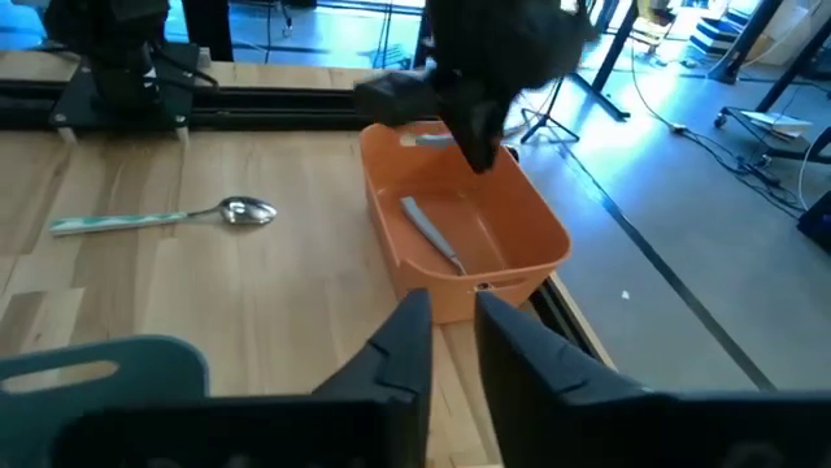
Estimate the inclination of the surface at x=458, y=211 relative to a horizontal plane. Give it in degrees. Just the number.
4
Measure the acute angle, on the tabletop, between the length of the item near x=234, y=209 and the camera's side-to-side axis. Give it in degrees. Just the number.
15
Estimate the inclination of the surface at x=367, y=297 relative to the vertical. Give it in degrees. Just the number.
90
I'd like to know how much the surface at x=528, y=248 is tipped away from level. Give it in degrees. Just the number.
83
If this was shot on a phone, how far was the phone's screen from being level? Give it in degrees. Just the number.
46
